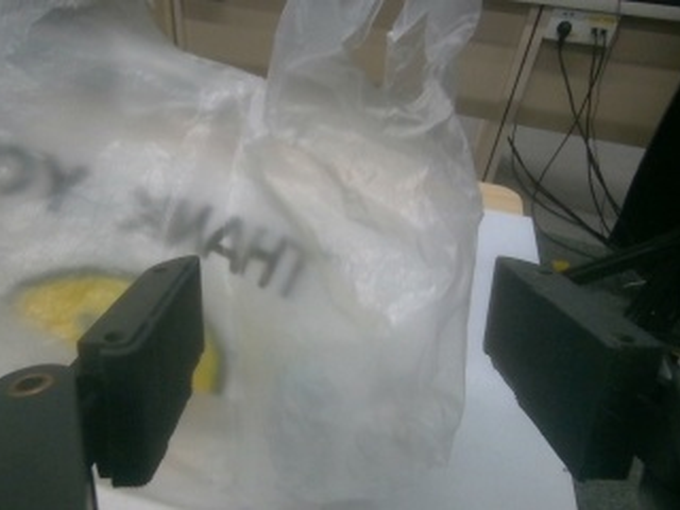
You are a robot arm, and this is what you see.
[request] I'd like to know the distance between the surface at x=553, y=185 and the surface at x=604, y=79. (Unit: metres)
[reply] Estimated: 0.41 m.
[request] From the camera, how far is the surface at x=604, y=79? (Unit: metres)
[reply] Its depth is about 1.42 m.
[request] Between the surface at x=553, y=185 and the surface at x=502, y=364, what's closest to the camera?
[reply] The surface at x=502, y=364, I think.
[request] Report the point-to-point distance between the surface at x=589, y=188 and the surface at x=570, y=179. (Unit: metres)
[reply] It comes to 0.07 m.
